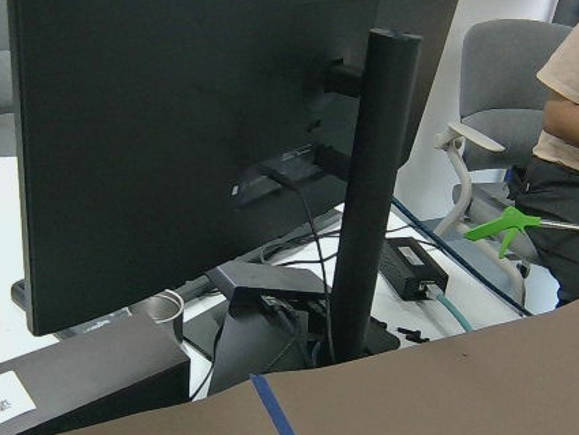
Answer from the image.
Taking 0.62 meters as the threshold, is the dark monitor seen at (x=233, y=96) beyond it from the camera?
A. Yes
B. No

B.

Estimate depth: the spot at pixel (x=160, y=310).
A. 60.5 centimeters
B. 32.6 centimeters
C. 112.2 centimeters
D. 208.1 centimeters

A.

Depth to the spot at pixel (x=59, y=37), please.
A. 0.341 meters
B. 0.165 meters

A.

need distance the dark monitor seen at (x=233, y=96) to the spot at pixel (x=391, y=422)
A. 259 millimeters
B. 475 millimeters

A.

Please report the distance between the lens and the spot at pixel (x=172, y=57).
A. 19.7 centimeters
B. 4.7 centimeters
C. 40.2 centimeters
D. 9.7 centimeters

C.

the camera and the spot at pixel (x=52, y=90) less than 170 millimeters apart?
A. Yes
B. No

B.

